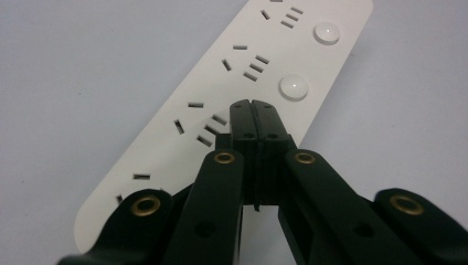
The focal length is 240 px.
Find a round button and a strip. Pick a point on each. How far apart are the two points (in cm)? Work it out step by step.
Round button: at (294, 87), depth ~ 12.8 cm
Strip: at (182, 99), depth ~ 12.7 cm
Offset across the image ~ 6.0 cm
Depth offset = 12.8 - 12.7 = 0.1 cm
Straight-line distance = sqrt(offset across the image**2 + depth offset**2) = sqrt(6.0**2 + 0.1**2) = 6.0 cm
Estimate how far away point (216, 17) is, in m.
0.184
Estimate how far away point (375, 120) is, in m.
0.156
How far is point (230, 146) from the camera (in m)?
0.091
